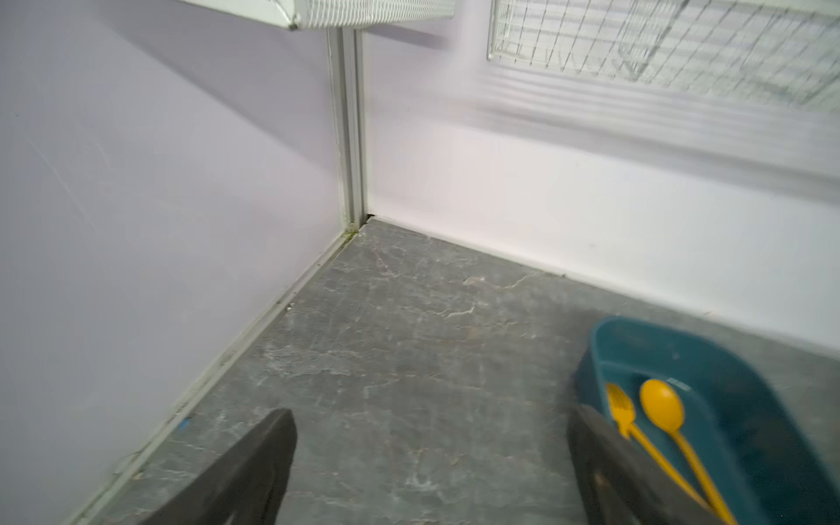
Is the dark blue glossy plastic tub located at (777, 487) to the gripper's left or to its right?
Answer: Right.
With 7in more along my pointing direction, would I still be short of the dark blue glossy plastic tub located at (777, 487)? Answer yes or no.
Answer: No.
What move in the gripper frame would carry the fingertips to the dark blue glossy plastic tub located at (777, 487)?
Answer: 11.6in right, 7.2in down, 2.9in forward.
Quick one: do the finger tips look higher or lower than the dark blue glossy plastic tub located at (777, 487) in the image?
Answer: Higher.
